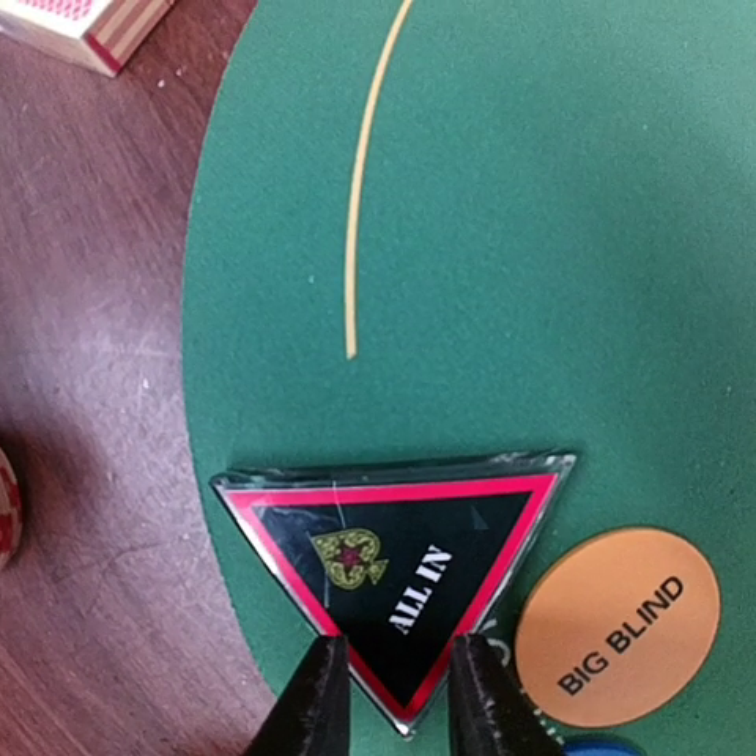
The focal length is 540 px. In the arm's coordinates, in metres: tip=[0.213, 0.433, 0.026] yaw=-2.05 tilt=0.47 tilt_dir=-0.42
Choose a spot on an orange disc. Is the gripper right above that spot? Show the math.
Orange disc: pixel (616, 630)
Where the gripper would land: (401, 648)
Gap right in the picture ~ 0.046 m
Gap up in the picture ~ -0.002 m
Picture right, in the arm's axes = (cos(yaw), sin(yaw)) = (cos(-2.05), sin(-2.05)) = (-0.461, -0.887)
Picture up, in the arm's axes = (-sin(yaw), cos(yaw)) = (0.887, -0.461)
Move = gap right * picture right + gap up * picture up = 0.046 * (-0.461, -0.887) + (-0.002) * (0.887, -0.461) = (-0.023, -0.040) m
New position = tip + move = (0.213, 0.433) + (-0.023, -0.040) = (0.190, 0.393) m
Distance to move = sqrt((-0.023)**2 + (-0.040)**2) = 0.046 m
Lined up (within 0.02 m)? 0.046 >= 0.02, so no
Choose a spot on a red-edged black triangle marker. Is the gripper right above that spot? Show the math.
Red-edged black triangle marker: pixel (396, 558)
Where the gripper would land: (401, 648)
Gap right in the picture ~ -0.001 m
Gap up in the picture ~ 0.020 m
Picture right, in the arm's axes = (cos(yaw), sin(yaw)) = (cos(-2.05), sin(-2.05)) = (-0.461, -0.887)
Picture up, in the arm's axes = (-sin(yaw), cos(yaw)) = (0.887, -0.461)
Move = gap right * picture right + gap up * picture up = -0.001 * (-0.461, -0.887) + 0.020 * (0.887, -0.461) = (0.018, -0.008) m
New position = tip + move = (0.213, 0.433) + (0.018, -0.008) = (0.231, 0.425) m
Distance to move = sqrt(0.018**2 + (-0.008)**2) = 0.01970 m
Lined up (within 0.02 m)? 0.01970 < 0.02, so yes
